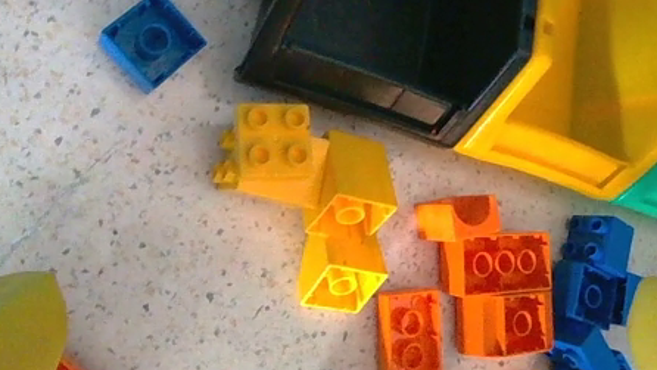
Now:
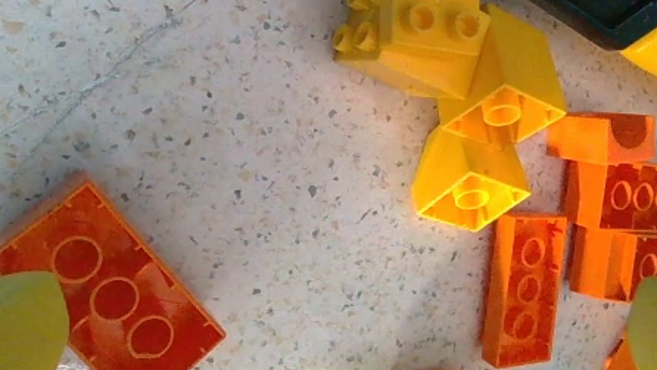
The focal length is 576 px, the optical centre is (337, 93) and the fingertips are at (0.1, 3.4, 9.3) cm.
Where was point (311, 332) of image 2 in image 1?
out of view
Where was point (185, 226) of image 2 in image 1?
[103, 340]
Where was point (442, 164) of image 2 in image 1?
[313, 260]
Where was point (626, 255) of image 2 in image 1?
[498, 315]
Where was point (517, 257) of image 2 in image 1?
[398, 329]
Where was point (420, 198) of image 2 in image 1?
[302, 290]
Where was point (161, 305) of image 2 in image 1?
out of view
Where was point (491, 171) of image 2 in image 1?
[349, 262]
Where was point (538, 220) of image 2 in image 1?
[411, 295]
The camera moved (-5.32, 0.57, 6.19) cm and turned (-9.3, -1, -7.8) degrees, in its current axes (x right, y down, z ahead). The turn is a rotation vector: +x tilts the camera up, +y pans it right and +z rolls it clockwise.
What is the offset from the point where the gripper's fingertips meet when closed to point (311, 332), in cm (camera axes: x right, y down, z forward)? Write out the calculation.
In image 1: out of view, so can't triangulate
Depth ≈ 21.0 cm
Right of the camera = (x − centre x) × depth / focal length = (311 − 337) × 21.0 / 576 = -0.9 cm
Down from the camera = (y − centre y) × depth / focal length = (332 − 93) × 21.0 / 576 = 8.7 cm
Offset = (right, down, depth) − fingertips = (-0.9, 8.7, 21.0) − (0.1, 3.4, 9.3) = (-1.0, 5.3, 11.7) cm
Between the fingers? no
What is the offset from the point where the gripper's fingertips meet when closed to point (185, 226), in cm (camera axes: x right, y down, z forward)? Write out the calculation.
In image 1: (103, 340)
Lens distortion: small
With the camera's turn undone = (103, 340) rotated by (9.3, 1, 7.8) degrees = (102, 204)
Parallax in x = 102 − 185 = -83 px
Pixels from centre = 102 − 337 = -235 px
Depth = (focal length × move right − pixels from centre × move ahead) / parallax = (576 × (-5.32) − (-235) × 6.19) / (-83) = (-3064.32 − (-1454.65)) / (-83) = -1609.67 / (-83) = 19.4 cm
Right of the camera = (x − centre x) × depth / focal length = (185 − 337) × 19.4 / 576 = -5.1 cm
Down from the camera = (y − centre y) × depth / focal length = (226 − 93) × 19.4 / 576 = 4.5 cm
Offset = (right, down, depth) − fingertips = (-5.1, 4.5, 19.4) − (0.1, 3.4, 9.3) = (-5.2, 1.1, 10.1) cm
Between the fingers? no
